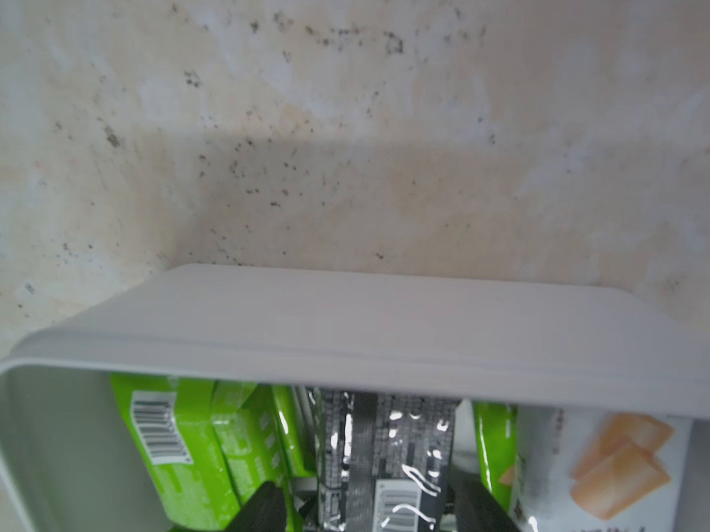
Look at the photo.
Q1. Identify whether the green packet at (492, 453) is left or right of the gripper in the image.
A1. right

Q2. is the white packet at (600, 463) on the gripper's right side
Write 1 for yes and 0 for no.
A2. 1

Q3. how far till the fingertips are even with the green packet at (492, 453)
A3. 1.1 cm

